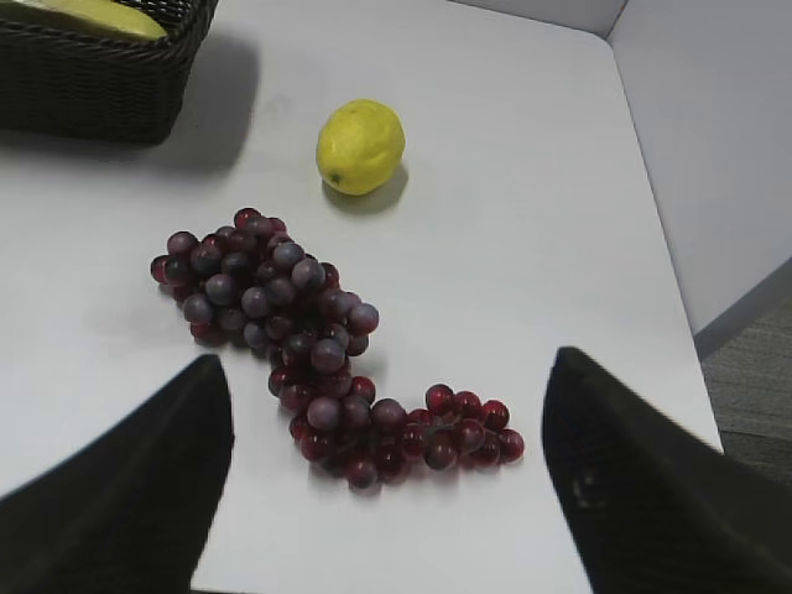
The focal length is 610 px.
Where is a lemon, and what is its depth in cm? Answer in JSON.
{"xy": [360, 147], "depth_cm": 40.0}
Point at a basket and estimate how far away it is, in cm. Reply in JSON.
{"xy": [100, 87], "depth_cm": 38.0}
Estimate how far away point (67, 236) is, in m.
0.381
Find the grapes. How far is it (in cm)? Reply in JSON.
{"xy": [311, 335], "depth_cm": 31.6}
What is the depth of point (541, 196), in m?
0.463
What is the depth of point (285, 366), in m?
0.319
